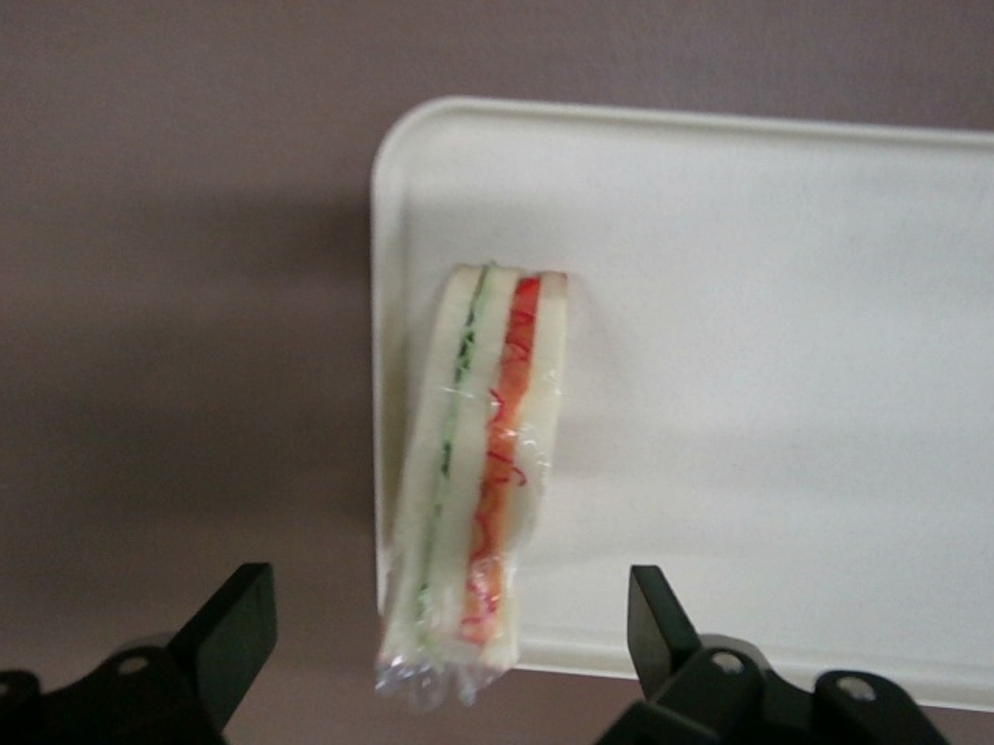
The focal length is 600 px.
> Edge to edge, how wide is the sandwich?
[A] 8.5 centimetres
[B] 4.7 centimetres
[B] 4.7 centimetres
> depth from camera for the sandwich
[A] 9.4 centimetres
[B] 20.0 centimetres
[B] 20.0 centimetres
